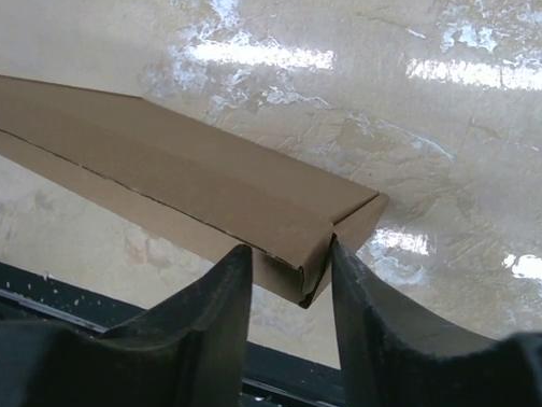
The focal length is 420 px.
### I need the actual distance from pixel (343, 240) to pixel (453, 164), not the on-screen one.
about 114 mm

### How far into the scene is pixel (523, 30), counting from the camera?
about 221 mm

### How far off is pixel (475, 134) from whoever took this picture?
about 239 mm

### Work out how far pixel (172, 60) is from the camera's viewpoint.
about 312 mm

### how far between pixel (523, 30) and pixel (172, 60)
about 229 mm

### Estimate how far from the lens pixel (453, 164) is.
about 246 mm

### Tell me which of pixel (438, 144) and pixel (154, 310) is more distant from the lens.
pixel (438, 144)

